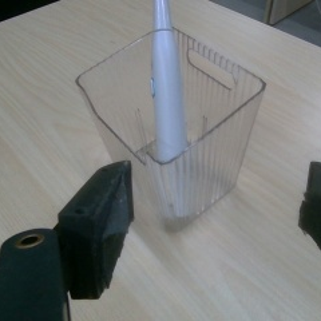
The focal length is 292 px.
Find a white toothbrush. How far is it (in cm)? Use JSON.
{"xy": [166, 87], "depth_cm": 21.4}
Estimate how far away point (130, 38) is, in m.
0.43
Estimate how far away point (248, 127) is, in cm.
21.0
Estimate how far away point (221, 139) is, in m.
0.19
